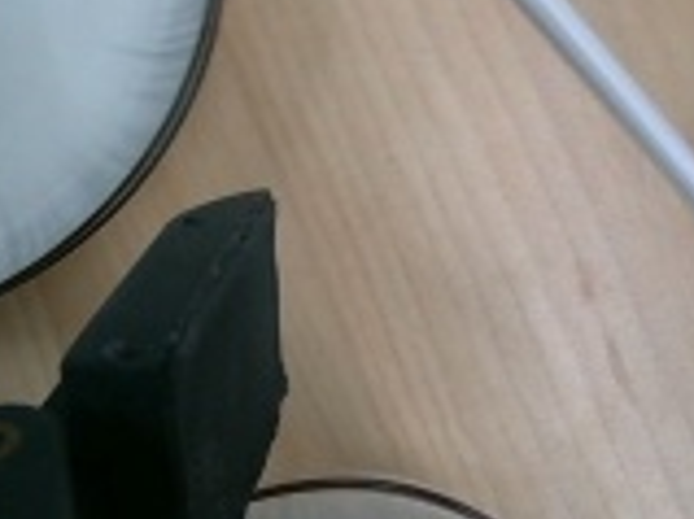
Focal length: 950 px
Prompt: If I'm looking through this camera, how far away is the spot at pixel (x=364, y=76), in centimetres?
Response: About 25 cm.

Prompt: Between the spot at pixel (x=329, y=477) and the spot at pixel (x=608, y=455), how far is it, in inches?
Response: About 3 in.

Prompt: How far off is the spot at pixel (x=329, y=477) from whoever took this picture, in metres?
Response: About 0.25 m.

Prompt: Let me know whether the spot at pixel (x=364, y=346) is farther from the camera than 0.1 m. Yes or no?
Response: Yes.

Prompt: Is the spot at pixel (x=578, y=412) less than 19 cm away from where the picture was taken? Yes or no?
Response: No.

